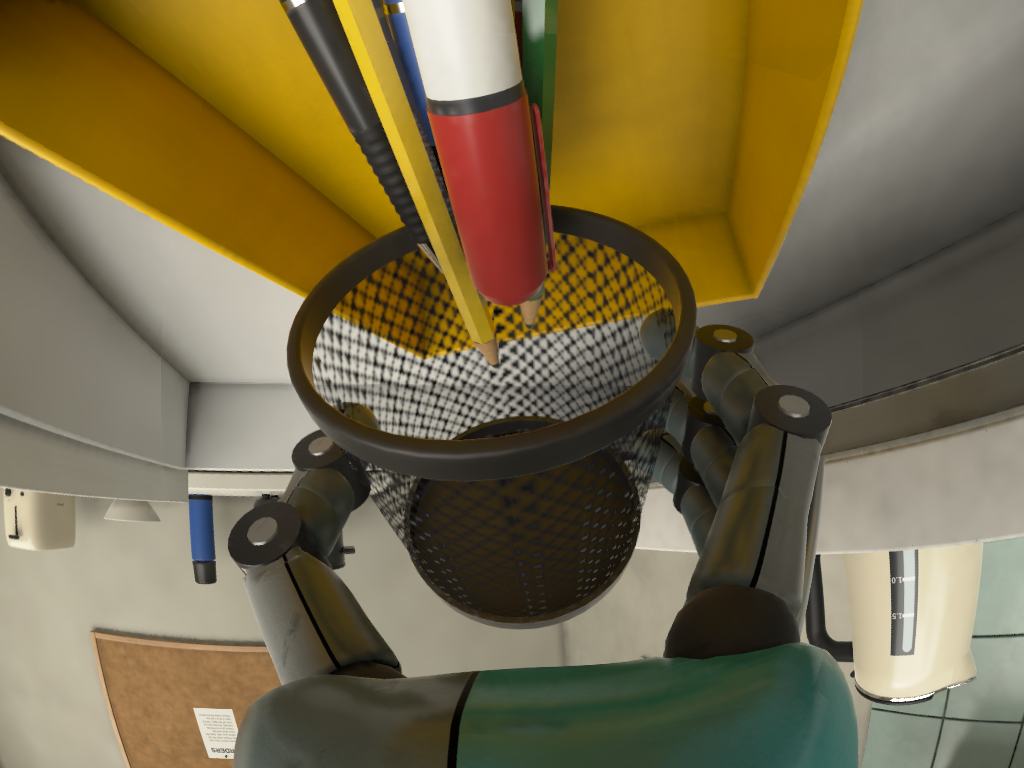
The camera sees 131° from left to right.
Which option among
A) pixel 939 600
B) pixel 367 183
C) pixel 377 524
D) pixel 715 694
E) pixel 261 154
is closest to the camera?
pixel 715 694

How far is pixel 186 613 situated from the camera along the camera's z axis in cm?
105.1

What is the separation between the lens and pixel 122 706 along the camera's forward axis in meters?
0.818

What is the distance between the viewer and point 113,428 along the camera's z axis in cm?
18.9

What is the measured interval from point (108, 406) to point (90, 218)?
0.400ft

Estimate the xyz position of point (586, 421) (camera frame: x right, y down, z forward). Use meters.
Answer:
(0.010, 0.005, 0.059)

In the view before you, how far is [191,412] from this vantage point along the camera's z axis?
0.329 meters

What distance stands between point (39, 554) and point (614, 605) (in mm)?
2012

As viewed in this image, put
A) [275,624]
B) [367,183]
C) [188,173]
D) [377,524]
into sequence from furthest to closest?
[377,524] → [367,183] → [188,173] → [275,624]

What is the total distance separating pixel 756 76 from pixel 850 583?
415 mm

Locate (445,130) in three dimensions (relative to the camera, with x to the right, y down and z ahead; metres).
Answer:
(-0.011, -0.042, 0.066)

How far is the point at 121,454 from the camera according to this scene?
214mm

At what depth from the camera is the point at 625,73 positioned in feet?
0.331

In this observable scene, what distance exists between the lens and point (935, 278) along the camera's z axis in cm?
19.9

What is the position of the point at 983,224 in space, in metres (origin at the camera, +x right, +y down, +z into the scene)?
(0.297, -0.100, 0.154)

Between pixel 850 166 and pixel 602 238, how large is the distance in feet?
0.442

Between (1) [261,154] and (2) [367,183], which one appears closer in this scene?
(1) [261,154]

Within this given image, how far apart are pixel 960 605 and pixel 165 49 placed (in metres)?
0.546

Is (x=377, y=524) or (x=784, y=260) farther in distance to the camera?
(x=377, y=524)

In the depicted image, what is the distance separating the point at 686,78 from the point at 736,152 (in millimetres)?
42

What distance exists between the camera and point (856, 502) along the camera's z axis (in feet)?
0.333

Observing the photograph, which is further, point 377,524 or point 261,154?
point 377,524

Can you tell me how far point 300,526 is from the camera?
79 millimetres
